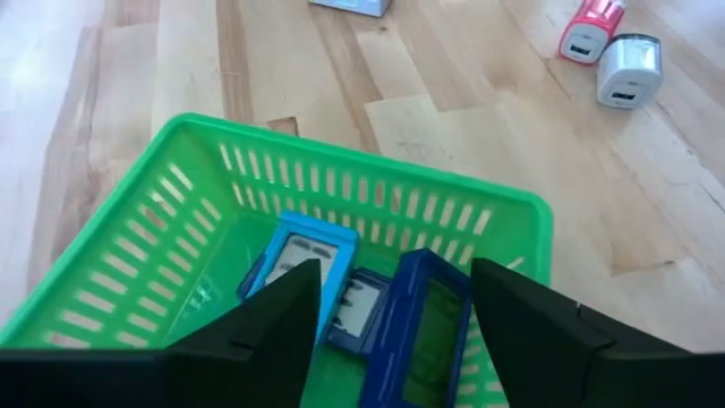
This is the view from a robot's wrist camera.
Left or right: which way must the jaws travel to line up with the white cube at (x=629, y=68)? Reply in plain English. Relative to the end effector, the white cube at (x=629, y=68) falls on the right.
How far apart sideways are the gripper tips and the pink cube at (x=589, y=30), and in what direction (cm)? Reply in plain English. Relative to the jaws, the side-to-side position of the pink cube at (x=589, y=30) is 13.4 cm to the right.
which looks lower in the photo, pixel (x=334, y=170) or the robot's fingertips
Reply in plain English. The robot's fingertips are lower in the photo.
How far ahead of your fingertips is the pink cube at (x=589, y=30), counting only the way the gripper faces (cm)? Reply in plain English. Measured along the approach axis, the fingertips are short of the pink cube at (x=589, y=30) by 16.3 cm.
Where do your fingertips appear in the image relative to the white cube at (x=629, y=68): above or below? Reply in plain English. The fingertips appear below the white cube at (x=629, y=68) in the image.
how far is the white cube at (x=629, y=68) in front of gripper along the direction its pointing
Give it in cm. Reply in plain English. Only counting the approach direction, the white cube at (x=629, y=68) is forward of the fingertip plane by 13.0 cm.
